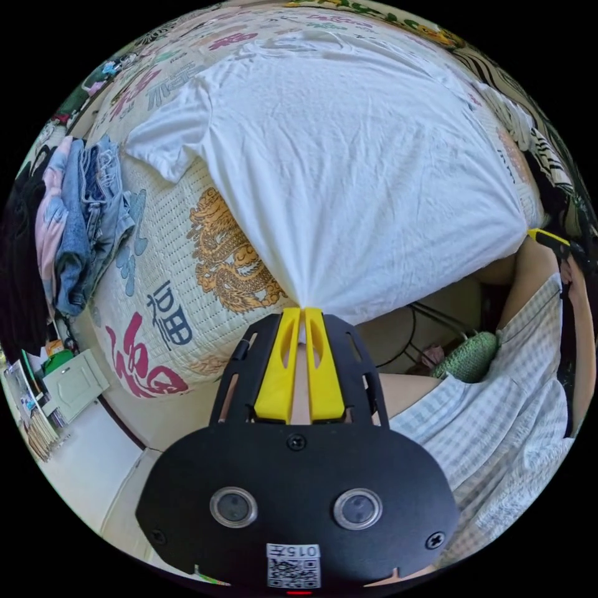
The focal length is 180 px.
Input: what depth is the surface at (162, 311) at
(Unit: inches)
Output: 11.8 in
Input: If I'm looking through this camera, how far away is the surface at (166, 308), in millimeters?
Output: 295 mm
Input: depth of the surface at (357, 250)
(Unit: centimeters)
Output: 27.0 cm
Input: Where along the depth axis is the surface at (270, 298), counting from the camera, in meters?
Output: 0.284 m
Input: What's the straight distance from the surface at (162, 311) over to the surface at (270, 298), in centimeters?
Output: 24.1 cm
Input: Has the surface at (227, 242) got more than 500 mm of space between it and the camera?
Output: No
